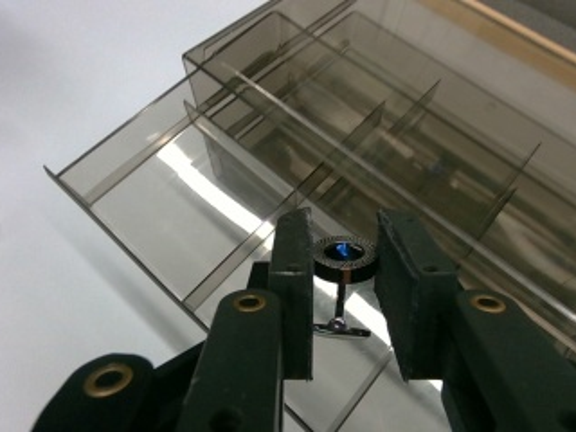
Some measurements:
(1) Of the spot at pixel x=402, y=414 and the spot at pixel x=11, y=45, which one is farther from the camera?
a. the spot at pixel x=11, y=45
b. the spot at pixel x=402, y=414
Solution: a
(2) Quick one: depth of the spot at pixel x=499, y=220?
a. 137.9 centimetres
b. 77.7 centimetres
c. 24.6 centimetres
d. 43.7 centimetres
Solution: c
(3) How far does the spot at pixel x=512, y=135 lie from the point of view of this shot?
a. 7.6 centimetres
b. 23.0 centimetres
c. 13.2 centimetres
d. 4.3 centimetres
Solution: b
